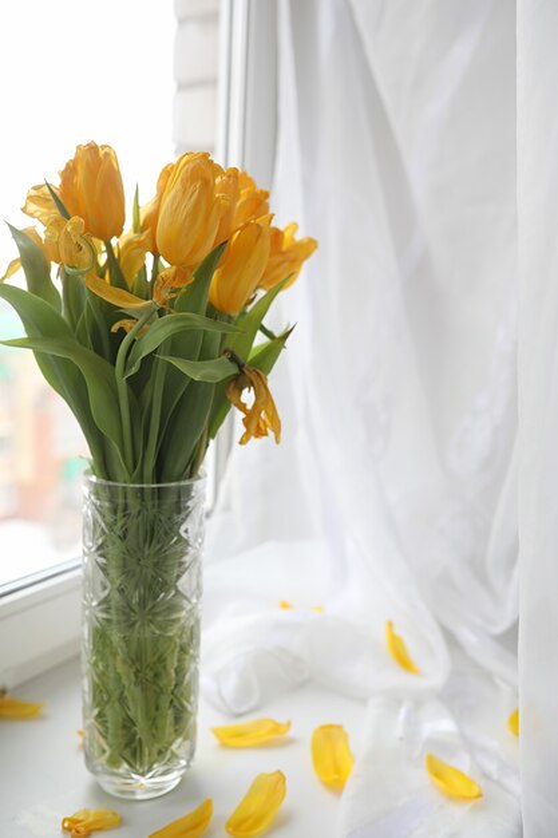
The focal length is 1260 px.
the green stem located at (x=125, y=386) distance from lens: 97 centimetres.
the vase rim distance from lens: 100 centimetres.
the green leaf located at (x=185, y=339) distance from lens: 98 centimetres.
